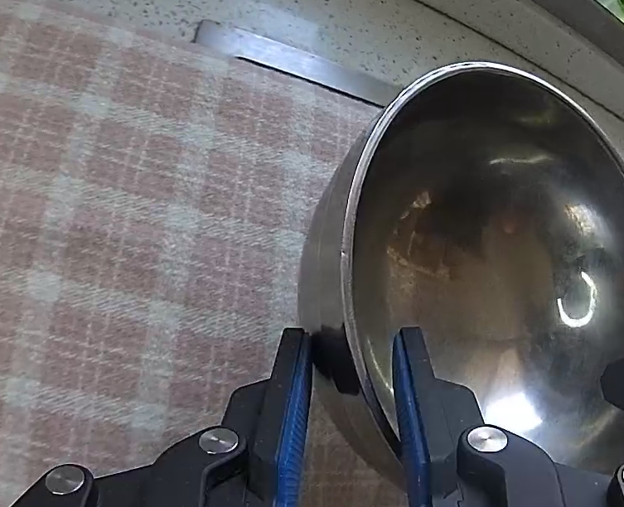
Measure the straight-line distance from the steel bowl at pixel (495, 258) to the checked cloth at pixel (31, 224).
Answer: 17.2 centimeters
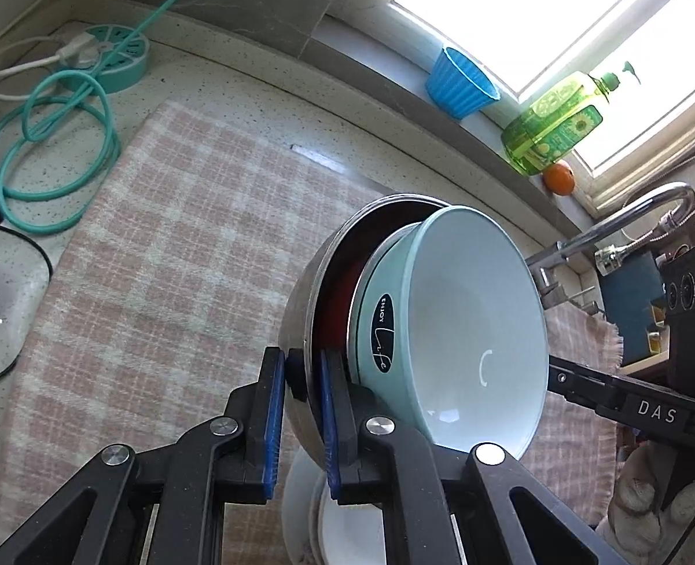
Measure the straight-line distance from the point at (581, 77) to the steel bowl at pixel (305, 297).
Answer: 57.8 centimeters
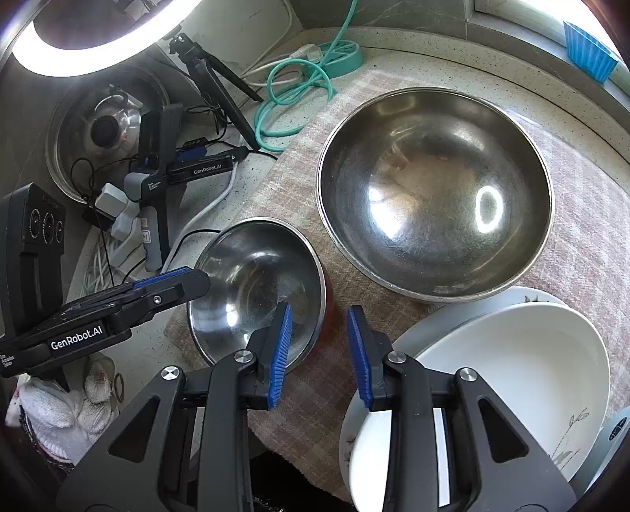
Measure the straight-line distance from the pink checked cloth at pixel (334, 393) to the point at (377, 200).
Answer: 14.4 centimeters
